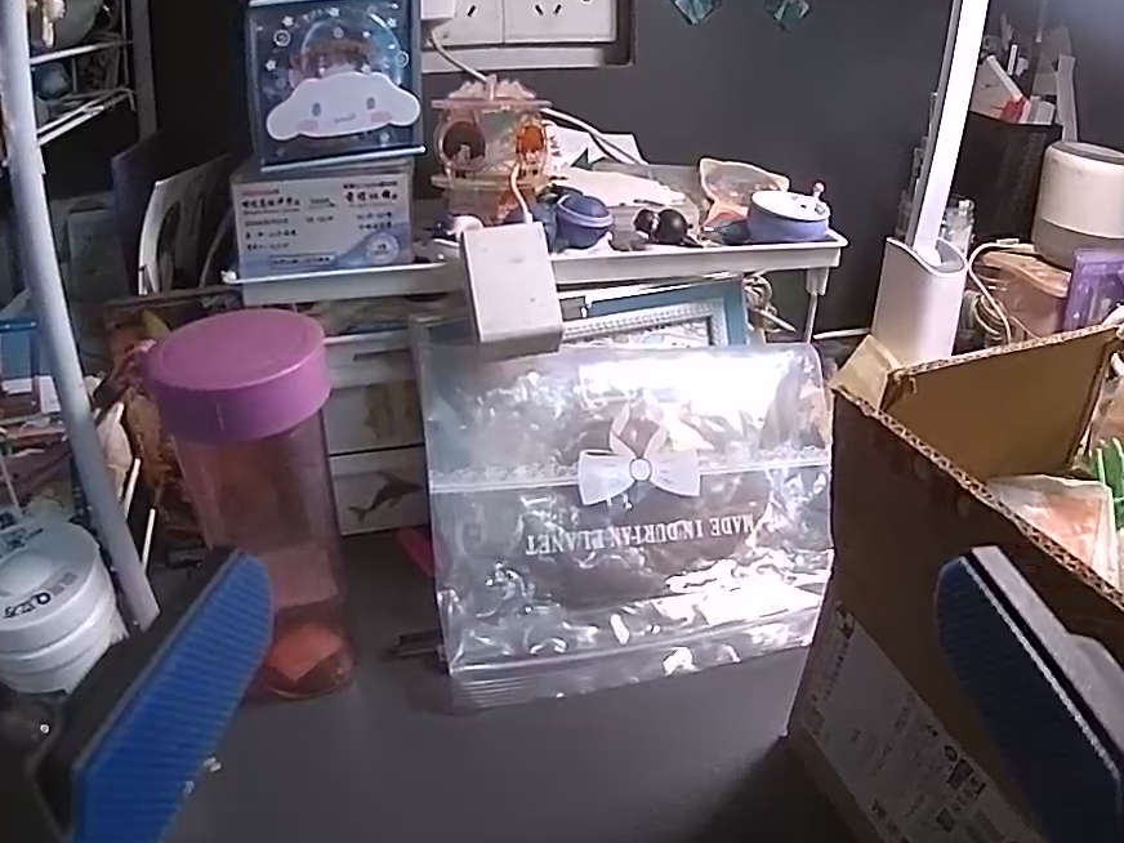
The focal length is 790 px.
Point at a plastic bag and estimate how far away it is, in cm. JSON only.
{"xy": [625, 507], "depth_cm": 38.3}
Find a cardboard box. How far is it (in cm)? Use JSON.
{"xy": [891, 739], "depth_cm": 23.0}
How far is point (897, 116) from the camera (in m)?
0.637
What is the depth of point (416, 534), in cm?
43.4
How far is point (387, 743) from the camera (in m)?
0.299
